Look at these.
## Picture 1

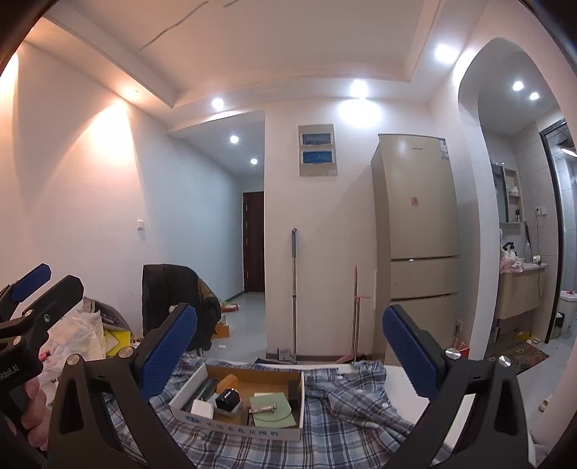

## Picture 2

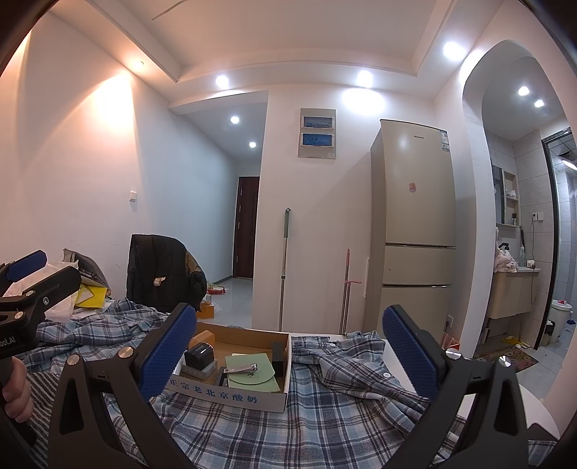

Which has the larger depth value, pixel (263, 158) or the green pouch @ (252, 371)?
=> pixel (263, 158)
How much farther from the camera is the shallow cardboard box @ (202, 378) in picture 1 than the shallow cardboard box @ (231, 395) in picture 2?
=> 19.1 cm
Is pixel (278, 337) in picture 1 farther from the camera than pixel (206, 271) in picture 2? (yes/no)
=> no
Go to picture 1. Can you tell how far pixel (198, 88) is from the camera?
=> 171.8 cm
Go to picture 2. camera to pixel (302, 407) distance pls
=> 24.1 cm
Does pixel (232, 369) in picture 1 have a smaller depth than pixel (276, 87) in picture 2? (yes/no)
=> yes
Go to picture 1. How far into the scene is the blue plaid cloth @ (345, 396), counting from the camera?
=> 36.2 cm
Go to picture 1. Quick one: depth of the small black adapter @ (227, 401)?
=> 31.5 cm
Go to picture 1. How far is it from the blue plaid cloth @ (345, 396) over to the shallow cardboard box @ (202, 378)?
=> 32.6 cm
